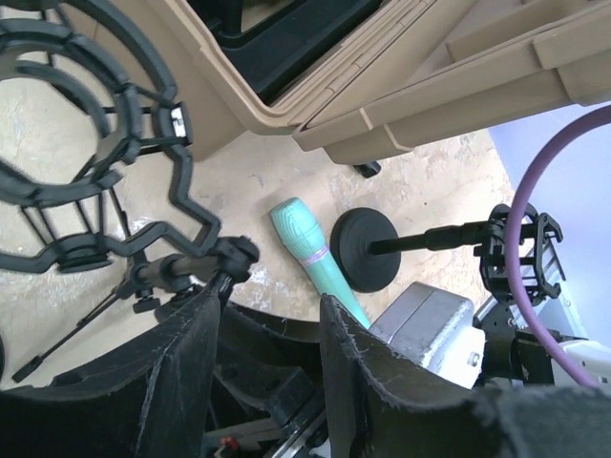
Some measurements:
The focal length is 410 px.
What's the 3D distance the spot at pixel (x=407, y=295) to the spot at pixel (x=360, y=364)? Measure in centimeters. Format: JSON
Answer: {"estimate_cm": 7}
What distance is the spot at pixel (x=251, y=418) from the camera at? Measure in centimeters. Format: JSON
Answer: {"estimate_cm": 18}
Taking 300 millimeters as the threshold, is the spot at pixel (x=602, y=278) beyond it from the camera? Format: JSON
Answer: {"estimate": true}
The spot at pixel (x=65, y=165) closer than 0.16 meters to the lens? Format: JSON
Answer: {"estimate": false}
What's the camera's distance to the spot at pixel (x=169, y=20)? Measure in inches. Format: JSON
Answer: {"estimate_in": 10}
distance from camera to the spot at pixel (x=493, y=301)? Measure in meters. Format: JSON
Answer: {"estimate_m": 0.67}
